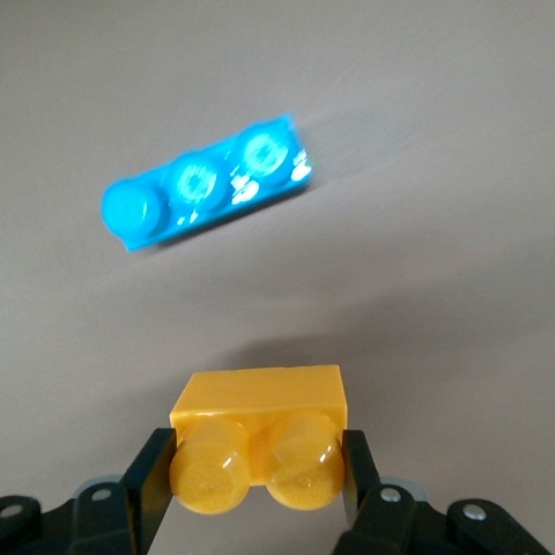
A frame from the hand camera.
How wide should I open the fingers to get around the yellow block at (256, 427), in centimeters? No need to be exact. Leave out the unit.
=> 5
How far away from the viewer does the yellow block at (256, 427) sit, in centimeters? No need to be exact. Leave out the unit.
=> 15
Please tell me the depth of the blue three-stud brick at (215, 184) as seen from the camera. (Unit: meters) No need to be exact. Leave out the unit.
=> 0.20
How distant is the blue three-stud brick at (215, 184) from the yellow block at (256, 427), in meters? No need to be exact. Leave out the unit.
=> 0.10
